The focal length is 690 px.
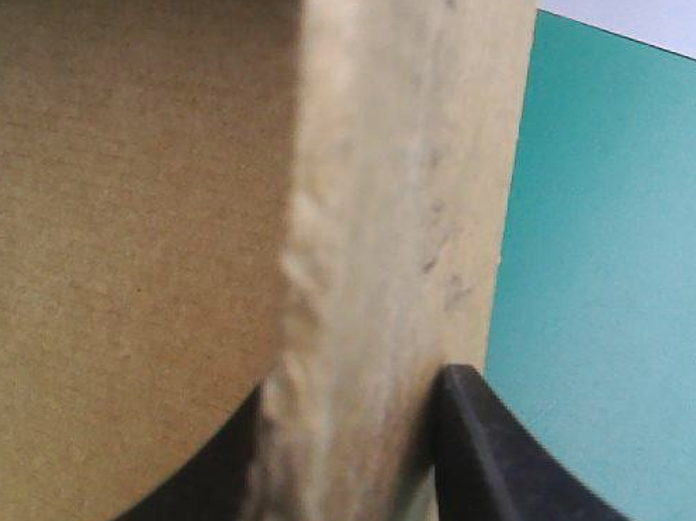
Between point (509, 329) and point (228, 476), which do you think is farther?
point (509, 329)

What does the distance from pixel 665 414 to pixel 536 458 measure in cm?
35.0

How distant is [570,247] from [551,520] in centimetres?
40.1

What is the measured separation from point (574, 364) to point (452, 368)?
32.9cm

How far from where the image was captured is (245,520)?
0.075m

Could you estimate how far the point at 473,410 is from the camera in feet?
0.330

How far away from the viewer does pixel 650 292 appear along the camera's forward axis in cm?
42.9

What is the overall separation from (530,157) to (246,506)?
0.449 m

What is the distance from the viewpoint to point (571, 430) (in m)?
0.403

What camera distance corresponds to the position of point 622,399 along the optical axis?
1.330ft

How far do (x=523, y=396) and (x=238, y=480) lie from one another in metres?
0.360

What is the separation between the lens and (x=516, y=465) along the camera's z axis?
87 mm

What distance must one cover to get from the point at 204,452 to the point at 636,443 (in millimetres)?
361

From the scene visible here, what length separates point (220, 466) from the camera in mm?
86

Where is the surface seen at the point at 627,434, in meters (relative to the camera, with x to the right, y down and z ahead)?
(0.158, 0.098, 0.396)

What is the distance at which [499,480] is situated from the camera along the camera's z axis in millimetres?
83

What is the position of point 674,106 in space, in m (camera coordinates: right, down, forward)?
(0.230, -0.109, 0.483)

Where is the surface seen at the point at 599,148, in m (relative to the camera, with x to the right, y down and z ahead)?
(0.177, -0.079, 0.482)

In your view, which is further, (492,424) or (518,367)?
(518,367)

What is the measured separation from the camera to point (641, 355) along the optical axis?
414 millimetres

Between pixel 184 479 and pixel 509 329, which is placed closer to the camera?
pixel 184 479
